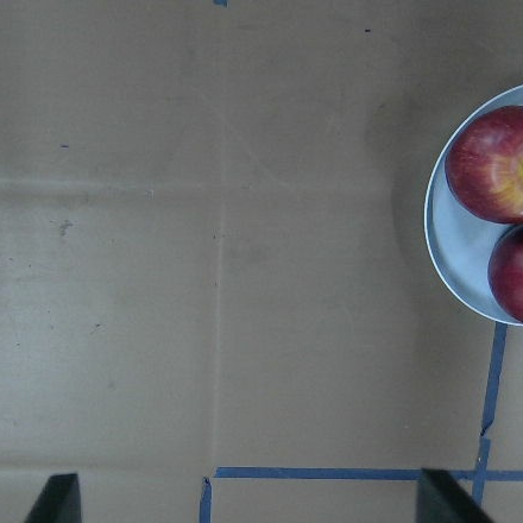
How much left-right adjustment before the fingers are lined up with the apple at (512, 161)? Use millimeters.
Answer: Right 184 millimeters
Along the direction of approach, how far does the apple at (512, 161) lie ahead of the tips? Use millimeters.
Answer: 207 millimeters
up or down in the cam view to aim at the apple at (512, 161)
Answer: Up
